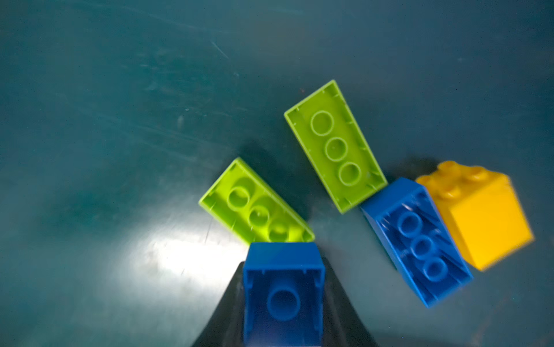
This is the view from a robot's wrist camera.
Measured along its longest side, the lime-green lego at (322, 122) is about six centimetres.
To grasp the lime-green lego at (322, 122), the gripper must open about three centimetres.
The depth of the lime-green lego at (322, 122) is eleven centimetres.
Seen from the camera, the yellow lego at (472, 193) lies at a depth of ten centimetres.
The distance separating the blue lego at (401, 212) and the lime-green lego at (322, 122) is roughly six centimetres.
